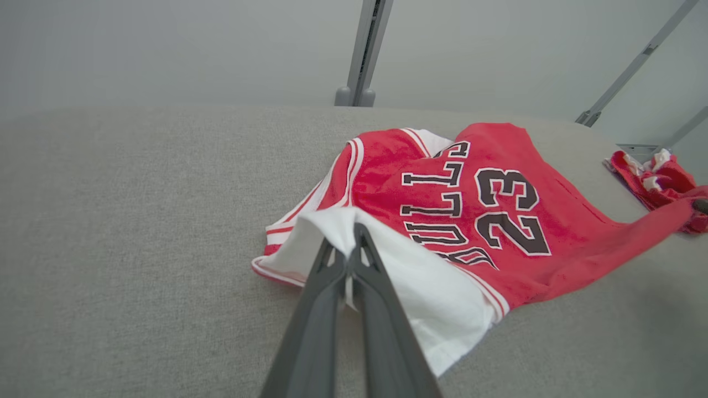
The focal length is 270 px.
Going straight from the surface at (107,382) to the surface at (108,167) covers 197 mm.
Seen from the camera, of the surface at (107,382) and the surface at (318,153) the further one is the surface at (318,153).
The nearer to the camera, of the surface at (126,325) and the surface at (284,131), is the surface at (126,325).
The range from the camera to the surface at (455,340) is 132 mm.
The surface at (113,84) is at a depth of 559 mm.
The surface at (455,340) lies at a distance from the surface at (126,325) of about 203 mm.
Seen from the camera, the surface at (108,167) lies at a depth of 252 mm.
